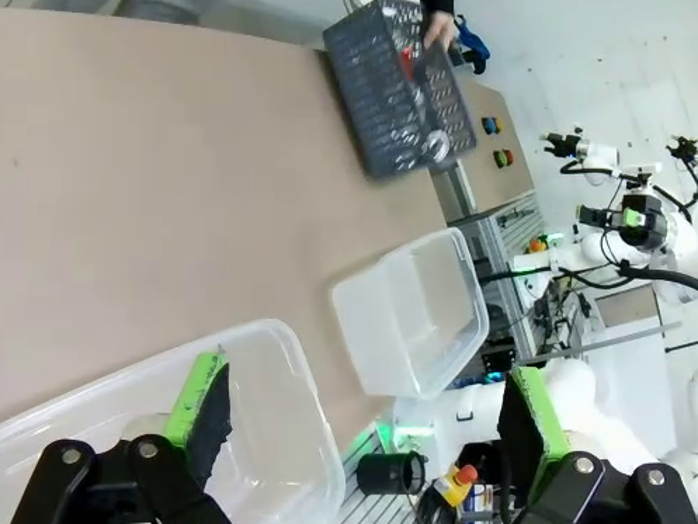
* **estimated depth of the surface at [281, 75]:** 74.0 centimeters
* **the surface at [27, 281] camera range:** 37.4 centimeters
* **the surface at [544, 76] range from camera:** 237.9 centimeters
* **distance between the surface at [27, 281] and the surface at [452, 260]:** 83.6 centimeters
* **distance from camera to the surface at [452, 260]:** 105.1 centimeters
